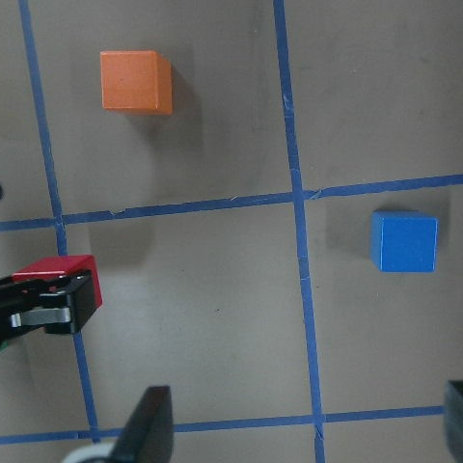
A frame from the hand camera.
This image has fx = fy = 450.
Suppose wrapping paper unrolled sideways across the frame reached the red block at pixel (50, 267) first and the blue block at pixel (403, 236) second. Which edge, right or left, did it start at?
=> left
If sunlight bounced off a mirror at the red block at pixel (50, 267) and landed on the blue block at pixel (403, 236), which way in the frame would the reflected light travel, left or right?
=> right
